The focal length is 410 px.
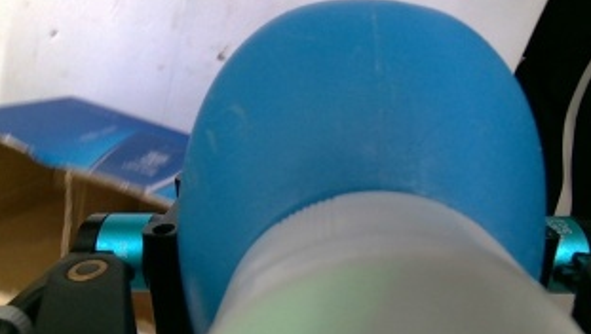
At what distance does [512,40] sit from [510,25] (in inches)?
0.52

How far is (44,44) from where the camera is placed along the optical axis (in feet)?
1.256

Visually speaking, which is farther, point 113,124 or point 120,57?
point 120,57

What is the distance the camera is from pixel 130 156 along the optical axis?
0.960 ft

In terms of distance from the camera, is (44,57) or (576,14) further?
(576,14)

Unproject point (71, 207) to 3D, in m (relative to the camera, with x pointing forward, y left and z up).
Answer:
(0.247, 0.136, -0.025)

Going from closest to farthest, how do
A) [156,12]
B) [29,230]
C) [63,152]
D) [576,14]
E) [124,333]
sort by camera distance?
[124,333]
[63,152]
[29,230]
[156,12]
[576,14]

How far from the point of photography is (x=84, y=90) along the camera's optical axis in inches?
15.46

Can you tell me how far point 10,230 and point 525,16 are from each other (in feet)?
1.548

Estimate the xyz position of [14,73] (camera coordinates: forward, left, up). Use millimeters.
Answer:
(391, 266, 89)

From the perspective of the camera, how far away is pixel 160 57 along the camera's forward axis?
15.08 inches

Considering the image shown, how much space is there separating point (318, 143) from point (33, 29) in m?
0.402

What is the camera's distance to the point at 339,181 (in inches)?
3.22

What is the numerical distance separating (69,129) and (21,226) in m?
0.107

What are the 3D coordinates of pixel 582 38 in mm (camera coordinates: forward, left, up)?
(458, -316, 141)

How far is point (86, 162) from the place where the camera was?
258 mm

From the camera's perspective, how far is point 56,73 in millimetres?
389

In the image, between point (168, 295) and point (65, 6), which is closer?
point (168, 295)

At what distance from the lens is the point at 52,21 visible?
1.238 feet

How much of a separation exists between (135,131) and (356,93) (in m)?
0.304

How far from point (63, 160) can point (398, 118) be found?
0.753 feet

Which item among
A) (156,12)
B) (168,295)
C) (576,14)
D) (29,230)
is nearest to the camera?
(168,295)

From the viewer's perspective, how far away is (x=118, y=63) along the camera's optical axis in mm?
385
